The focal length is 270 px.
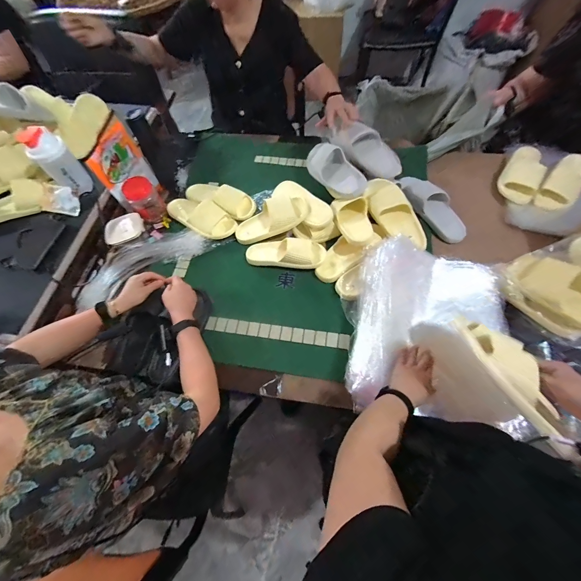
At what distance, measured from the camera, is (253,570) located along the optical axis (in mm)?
1015

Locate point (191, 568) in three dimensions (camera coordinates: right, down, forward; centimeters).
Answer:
(-36.6, 103.4, 101.5)

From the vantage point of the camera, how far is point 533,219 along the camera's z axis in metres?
0.796

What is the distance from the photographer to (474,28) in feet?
5.177

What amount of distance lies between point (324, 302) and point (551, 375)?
469 millimetres

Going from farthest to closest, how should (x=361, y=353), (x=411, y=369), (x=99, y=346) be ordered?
(x=99, y=346) > (x=361, y=353) > (x=411, y=369)

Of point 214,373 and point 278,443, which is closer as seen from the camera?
point 214,373

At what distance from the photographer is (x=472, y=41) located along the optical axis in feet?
5.283

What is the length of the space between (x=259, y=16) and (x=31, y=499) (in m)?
1.351

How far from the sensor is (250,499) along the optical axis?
1121 mm

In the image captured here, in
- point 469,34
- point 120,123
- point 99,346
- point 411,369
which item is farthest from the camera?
point 469,34

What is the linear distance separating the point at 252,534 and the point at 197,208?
48.81 inches

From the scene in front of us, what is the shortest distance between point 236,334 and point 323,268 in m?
0.301

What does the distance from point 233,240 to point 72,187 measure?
478 mm

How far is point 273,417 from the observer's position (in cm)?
124.8

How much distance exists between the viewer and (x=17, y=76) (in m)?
1.122

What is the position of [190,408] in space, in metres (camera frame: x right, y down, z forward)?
(-0.189, 0.224, 0.518)

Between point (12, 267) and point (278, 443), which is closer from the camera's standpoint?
point (12, 267)

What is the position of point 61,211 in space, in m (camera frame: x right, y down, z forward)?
(-0.661, -0.227, 0.787)

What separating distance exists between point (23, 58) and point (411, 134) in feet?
5.361

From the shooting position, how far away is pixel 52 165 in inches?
28.98

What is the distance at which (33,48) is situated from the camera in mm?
1167

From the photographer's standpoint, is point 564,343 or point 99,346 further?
point 99,346
